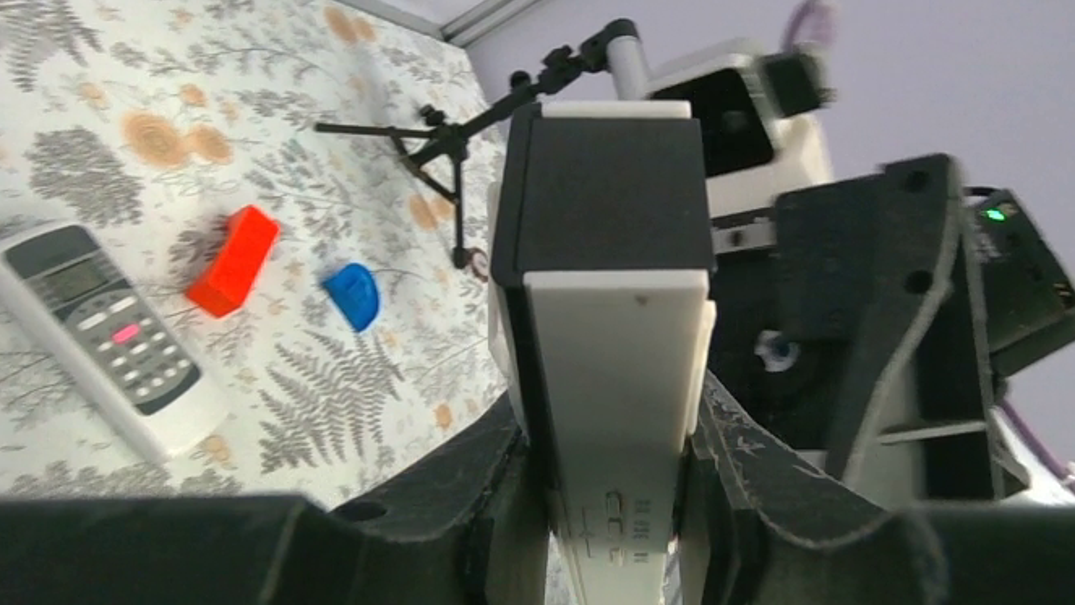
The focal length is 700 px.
Q1. Give me the width of the white remote located at (x=46, y=270), please. Measure in cm.
A1. 5.0 centimetres

Q2. How much distance separates the camera from the white remote located at (x=46, y=270) in cm?
A2. 34.1 centimetres

Q3. What distance is there between the white remote located at (x=46, y=270) and the orange-red block located at (x=222, y=286) in cm?
A3. 9.0 centimetres

Q4. Could you tell me how long the white remote located at (x=46, y=270) is in the real world in cm?
A4. 13.2 centimetres

